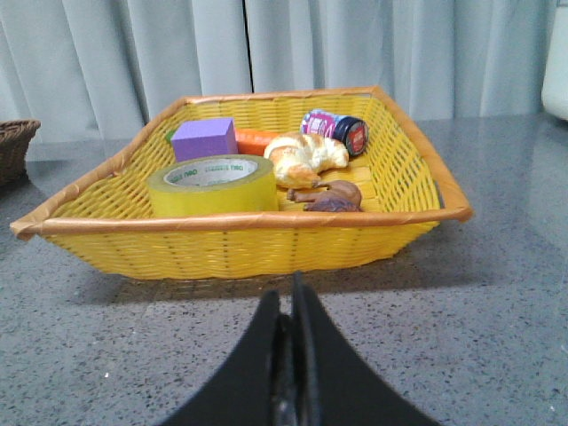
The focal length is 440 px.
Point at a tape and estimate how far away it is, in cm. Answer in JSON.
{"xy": [237, 182], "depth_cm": 34.8}
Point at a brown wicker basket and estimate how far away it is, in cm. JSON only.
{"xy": [16, 132], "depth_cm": 55.4}
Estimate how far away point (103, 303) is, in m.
0.312
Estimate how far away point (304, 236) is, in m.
0.283
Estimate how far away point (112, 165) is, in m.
0.420
